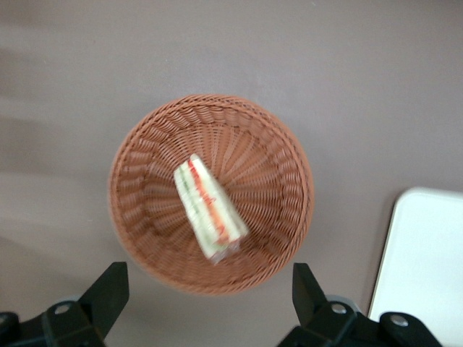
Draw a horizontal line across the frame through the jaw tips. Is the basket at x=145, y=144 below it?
No.
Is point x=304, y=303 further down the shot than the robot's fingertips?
Yes.
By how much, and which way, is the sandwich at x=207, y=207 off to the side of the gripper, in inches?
Around 0.8 in to the left.
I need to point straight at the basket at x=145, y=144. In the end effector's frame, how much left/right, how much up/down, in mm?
You'd move 114 mm to the left and 58 mm up.
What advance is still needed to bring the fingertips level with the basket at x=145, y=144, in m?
The basket at x=145, y=144: 0.256 m.
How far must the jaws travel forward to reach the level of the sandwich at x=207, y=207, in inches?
That'd be 7.6 in.
